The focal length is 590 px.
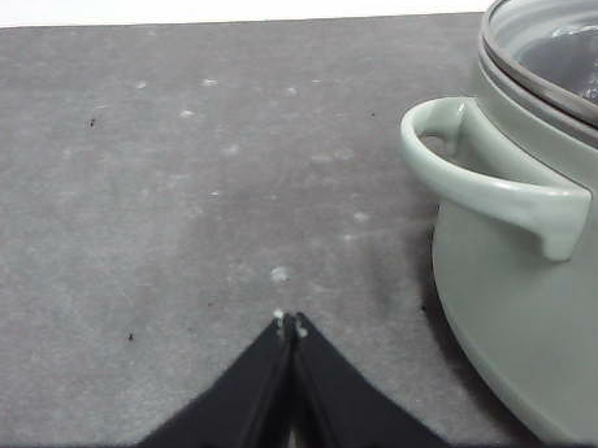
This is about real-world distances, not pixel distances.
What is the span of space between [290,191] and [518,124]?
0.220 metres

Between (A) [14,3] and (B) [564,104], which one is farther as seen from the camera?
(A) [14,3]

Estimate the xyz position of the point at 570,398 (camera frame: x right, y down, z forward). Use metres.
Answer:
(0.087, 0.056, 0.193)

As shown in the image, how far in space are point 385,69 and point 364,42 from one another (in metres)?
0.082

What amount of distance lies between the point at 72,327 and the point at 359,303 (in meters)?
0.145

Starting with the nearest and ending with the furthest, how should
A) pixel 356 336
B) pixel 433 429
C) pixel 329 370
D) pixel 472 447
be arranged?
pixel 472 447
pixel 329 370
pixel 433 429
pixel 356 336

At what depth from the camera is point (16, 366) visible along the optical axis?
27.5 cm

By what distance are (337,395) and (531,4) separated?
0.790ft

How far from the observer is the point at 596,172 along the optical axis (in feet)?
0.540

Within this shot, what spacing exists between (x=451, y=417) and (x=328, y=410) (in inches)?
7.13

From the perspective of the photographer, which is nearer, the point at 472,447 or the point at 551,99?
the point at 472,447

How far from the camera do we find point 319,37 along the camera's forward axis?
65.7 cm

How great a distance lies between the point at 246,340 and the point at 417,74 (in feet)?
1.215

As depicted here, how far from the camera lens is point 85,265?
33.4cm

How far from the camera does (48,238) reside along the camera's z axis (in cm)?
35.5

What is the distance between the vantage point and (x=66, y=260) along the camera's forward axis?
0.339m

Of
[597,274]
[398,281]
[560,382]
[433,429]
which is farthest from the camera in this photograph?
[398,281]

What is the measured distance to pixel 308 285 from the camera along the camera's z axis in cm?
31.9

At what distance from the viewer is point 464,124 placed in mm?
219

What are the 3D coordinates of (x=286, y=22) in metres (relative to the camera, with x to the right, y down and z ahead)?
(-0.015, -0.242, 0.704)

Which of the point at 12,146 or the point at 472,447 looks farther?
the point at 12,146

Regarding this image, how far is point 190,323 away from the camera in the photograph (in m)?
0.296

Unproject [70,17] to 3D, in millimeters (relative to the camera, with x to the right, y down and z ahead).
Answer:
(-270, -245, 693)
